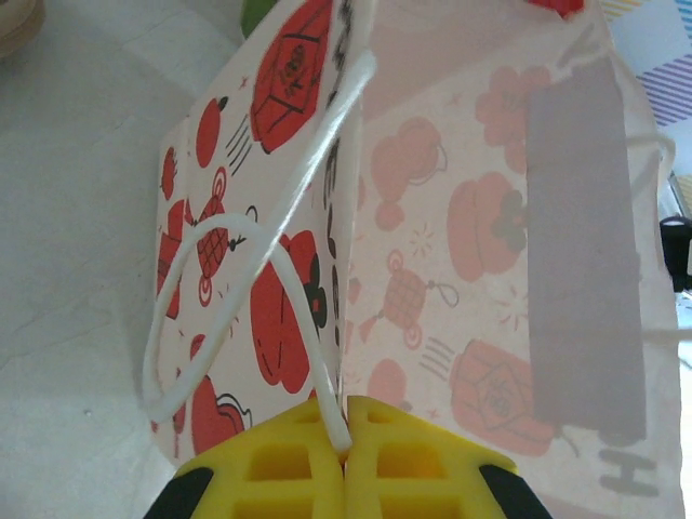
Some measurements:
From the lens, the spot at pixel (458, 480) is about 59 mm away.
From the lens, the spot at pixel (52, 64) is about 292 mm away.
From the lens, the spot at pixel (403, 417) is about 79 mm away.
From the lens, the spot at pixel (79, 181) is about 296 mm away.
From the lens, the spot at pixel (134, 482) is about 301 mm away.
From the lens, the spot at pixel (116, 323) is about 302 mm away.
